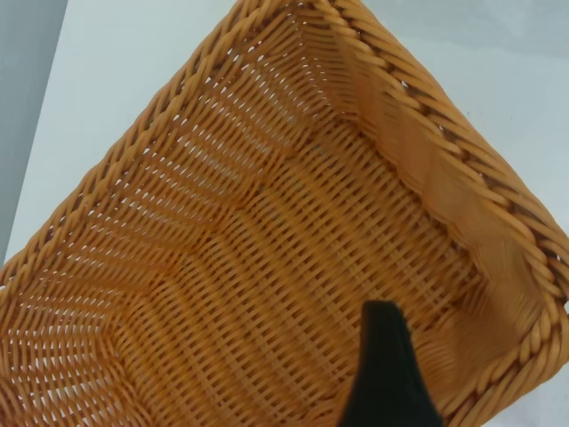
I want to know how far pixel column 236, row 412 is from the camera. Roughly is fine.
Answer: 324 mm
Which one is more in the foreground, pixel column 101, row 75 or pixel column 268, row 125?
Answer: Pixel column 268, row 125
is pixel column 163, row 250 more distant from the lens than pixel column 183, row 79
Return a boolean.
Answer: True
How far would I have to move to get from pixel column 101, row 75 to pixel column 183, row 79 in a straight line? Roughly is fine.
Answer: 171 mm
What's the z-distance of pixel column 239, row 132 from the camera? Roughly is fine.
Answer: 291 mm
